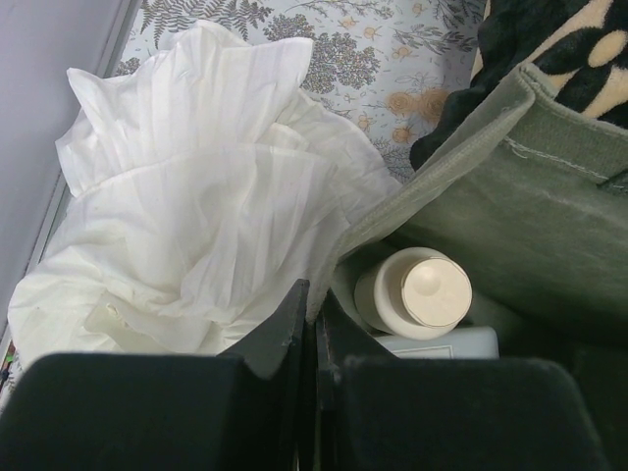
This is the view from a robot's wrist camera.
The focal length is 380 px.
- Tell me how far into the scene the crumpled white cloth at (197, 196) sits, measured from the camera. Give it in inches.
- 13.8 inches
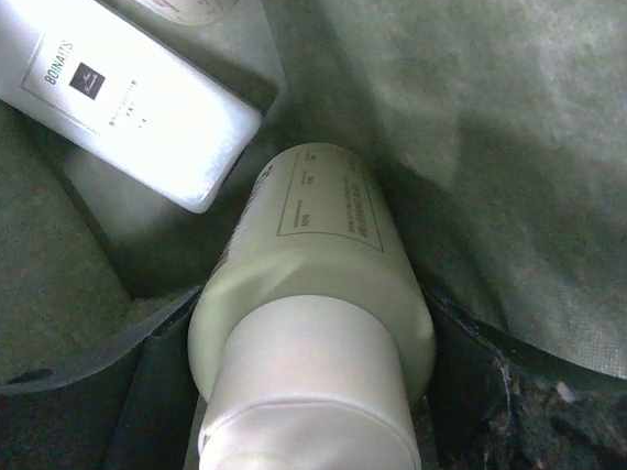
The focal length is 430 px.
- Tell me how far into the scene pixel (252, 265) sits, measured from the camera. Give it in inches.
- 4.2 inches
